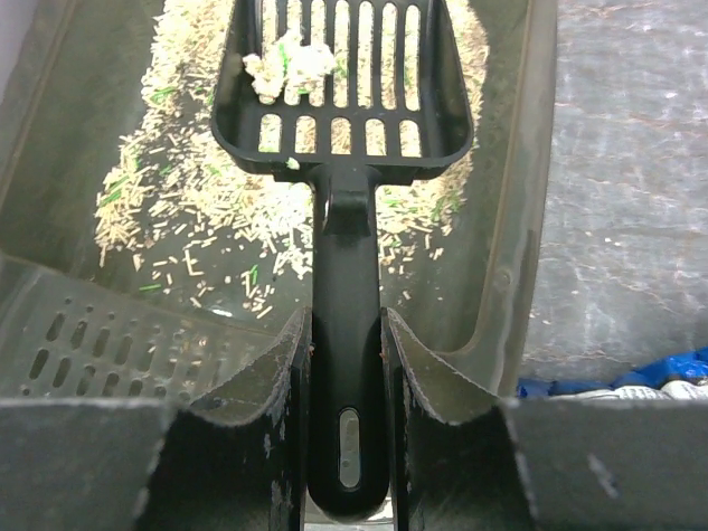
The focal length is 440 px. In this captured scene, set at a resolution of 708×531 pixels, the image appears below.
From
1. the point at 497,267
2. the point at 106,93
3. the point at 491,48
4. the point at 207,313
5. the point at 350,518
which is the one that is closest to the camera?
the point at 350,518

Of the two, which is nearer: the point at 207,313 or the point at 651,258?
the point at 207,313

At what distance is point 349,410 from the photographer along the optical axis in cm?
12.2

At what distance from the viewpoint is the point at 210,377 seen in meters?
0.182

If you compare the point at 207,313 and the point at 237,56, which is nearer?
the point at 237,56

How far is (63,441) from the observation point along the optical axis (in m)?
0.032

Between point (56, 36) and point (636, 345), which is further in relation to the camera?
point (636, 345)

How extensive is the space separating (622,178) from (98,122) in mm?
348

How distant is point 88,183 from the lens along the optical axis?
0.262 m

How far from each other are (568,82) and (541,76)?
0.464ft

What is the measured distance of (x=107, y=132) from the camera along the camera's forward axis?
0.271 metres

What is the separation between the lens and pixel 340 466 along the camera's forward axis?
0.115 metres

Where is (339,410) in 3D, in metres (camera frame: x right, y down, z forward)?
(-0.004, 0.041, 0.122)

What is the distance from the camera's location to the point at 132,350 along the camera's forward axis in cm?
18.1

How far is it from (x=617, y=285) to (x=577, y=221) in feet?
0.159

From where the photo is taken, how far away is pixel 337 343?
0.131 metres

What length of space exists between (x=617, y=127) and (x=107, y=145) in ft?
1.135

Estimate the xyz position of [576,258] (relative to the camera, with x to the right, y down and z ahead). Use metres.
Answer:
(0.146, -0.004, 0.284)

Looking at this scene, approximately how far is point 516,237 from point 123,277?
21.5 cm

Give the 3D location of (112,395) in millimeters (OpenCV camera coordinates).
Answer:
(-97, 52, 174)

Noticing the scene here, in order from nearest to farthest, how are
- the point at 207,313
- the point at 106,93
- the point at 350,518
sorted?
1. the point at 350,518
2. the point at 207,313
3. the point at 106,93

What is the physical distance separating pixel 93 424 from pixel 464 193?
0.272 m

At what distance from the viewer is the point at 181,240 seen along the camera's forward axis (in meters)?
0.261
